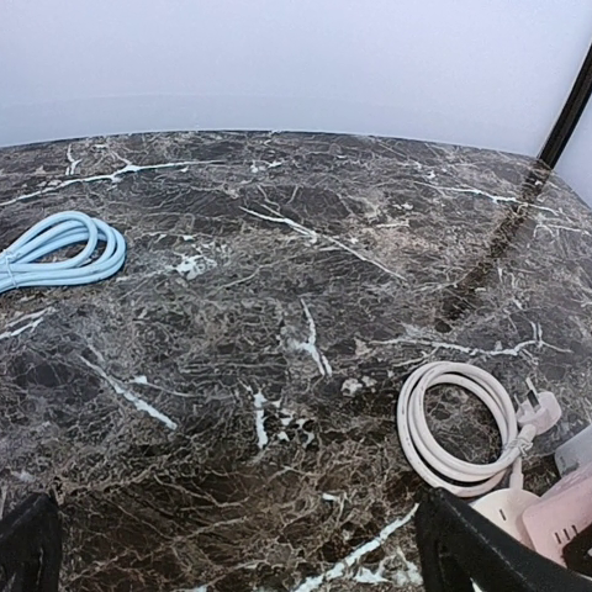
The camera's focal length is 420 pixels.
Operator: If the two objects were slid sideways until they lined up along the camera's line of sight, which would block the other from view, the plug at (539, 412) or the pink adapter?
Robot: the pink adapter
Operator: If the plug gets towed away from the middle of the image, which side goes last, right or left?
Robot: left
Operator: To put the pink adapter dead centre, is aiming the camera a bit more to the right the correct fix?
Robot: yes
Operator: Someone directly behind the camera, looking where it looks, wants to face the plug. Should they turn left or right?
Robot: right
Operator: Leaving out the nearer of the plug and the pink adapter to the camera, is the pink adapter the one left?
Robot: no
